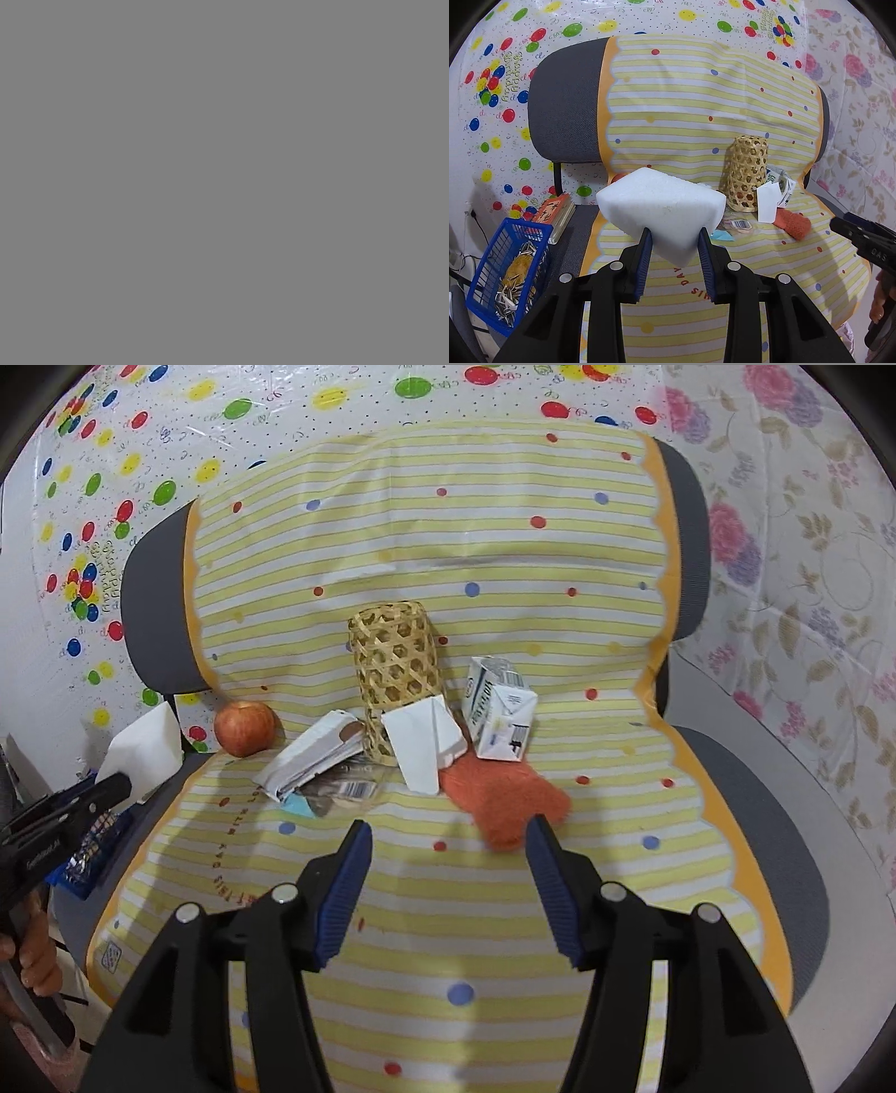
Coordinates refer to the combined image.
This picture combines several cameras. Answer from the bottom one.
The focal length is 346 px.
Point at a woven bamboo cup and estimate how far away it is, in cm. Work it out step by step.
Position in the image: (395, 670)
Opposite edges: (359, 688), (440, 677)
Size in pixels = sqrt((440 - 359)**2 + (688 - 677)**2) = 82 px
Actual size ~ 7.0 cm
Depth = focal length * actual size / size in pixels = 346 * 7.0 / 82 = 29.5 cm
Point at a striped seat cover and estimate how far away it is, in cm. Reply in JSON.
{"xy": [504, 925], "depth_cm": 18.8}
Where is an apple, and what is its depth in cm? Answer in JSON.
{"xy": [244, 728], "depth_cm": 36.1}
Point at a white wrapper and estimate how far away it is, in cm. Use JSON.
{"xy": [314, 758], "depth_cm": 30.4}
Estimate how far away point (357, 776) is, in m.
0.302
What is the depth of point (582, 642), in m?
0.333
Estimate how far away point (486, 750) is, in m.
0.292
